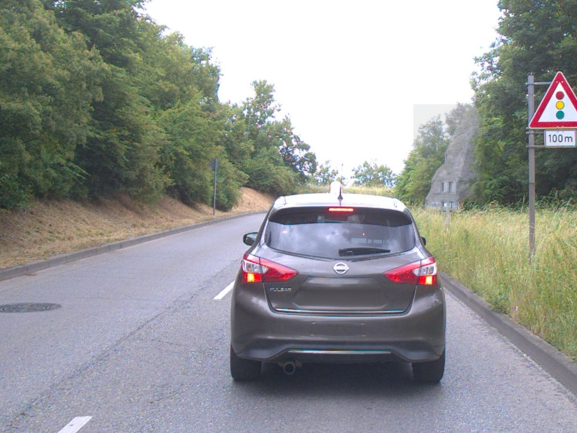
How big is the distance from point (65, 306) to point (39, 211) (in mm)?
12233

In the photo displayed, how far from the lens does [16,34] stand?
16.1 m

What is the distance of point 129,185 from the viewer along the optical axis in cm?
3097

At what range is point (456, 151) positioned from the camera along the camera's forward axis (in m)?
22.1

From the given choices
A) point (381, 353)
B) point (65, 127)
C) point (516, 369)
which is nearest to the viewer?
point (381, 353)

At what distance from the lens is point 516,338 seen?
8.43 meters

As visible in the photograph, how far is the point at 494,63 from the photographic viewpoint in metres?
33.3

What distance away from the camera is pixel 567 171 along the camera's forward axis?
3463cm

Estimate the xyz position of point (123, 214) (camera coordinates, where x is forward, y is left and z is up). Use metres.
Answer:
(29.39, 5.97, 0.10)

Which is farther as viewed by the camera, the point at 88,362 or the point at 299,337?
the point at 88,362

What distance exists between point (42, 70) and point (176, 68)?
2153cm

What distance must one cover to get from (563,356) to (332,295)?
233 centimetres

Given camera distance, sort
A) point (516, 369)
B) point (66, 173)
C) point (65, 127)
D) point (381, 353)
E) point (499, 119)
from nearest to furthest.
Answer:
point (381, 353) → point (516, 369) → point (65, 127) → point (66, 173) → point (499, 119)

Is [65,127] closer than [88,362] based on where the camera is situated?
No

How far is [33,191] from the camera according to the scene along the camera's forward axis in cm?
2200

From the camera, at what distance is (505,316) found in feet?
30.3

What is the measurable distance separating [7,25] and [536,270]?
12.8 metres

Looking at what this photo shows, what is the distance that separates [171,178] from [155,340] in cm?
2739

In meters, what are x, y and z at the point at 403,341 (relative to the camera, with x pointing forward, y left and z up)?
(5.92, -0.87, -0.90)

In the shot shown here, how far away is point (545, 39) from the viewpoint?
2897 cm

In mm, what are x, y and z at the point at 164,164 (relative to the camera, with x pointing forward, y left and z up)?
(34170, 5261, 2127)

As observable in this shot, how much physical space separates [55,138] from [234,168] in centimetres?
4347

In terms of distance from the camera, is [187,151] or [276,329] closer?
[276,329]
